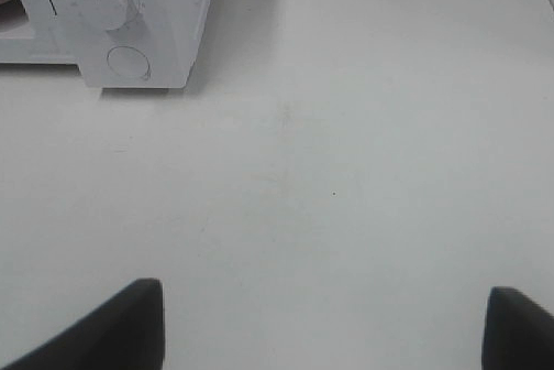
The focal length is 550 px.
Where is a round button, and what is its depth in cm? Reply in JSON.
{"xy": [128, 61], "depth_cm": 48.2}
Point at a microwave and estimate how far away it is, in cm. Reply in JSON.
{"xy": [111, 4], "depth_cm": 42.6}
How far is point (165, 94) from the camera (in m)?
0.523
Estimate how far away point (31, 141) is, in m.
0.479
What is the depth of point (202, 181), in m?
0.450
